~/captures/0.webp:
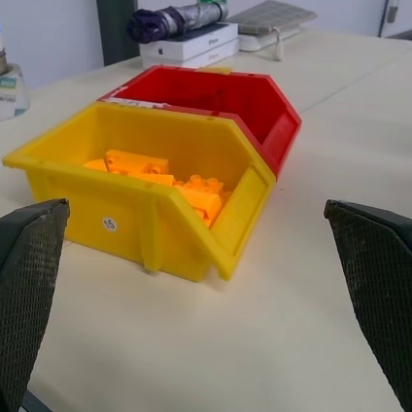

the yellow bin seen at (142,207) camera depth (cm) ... 24.0
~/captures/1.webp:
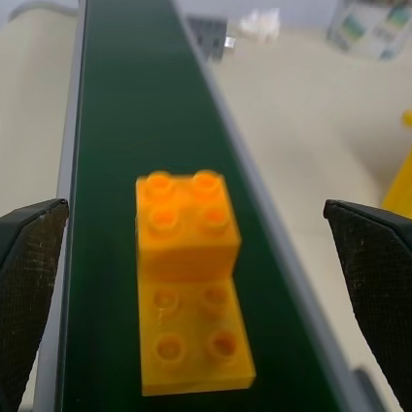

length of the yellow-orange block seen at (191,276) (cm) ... 6.2
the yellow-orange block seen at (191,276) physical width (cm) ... 2.9
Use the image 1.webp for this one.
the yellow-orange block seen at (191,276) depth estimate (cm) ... 11.5
